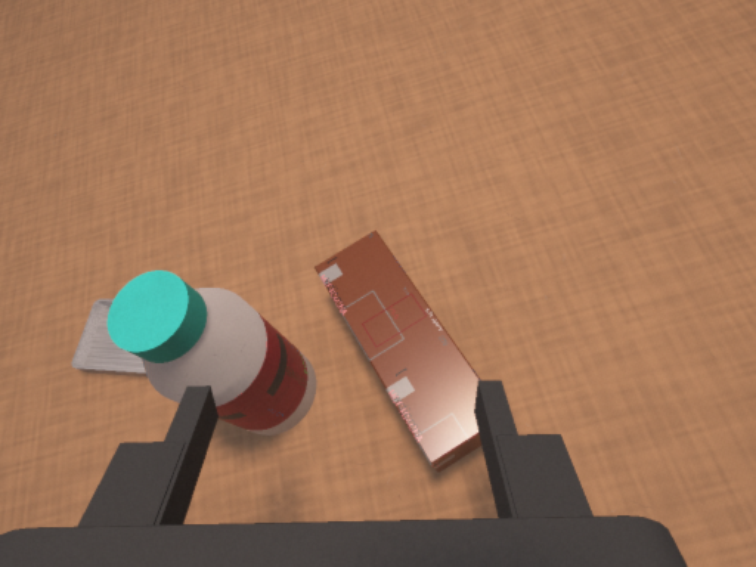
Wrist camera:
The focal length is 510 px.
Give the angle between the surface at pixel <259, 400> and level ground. 90°
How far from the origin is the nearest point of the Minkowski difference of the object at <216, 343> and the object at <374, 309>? 2.9 centimeters
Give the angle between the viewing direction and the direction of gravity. 28°
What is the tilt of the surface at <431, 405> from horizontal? 0°
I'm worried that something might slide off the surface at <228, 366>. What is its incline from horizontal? 64°
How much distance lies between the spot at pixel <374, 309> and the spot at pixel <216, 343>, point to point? 8.1 centimeters
